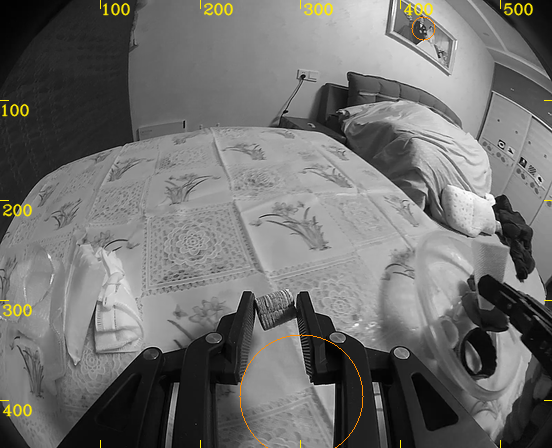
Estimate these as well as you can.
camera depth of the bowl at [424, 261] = 222 mm
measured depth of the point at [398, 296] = 181 mm
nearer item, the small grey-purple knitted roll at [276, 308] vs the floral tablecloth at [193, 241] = the small grey-purple knitted roll
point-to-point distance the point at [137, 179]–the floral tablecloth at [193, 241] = 163 mm
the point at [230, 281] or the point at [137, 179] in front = the point at [230, 281]
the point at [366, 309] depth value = 169 mm
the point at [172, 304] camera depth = 146 mm
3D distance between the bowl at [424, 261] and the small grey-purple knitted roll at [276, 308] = 215 mm
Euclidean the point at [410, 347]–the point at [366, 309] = 58 mm
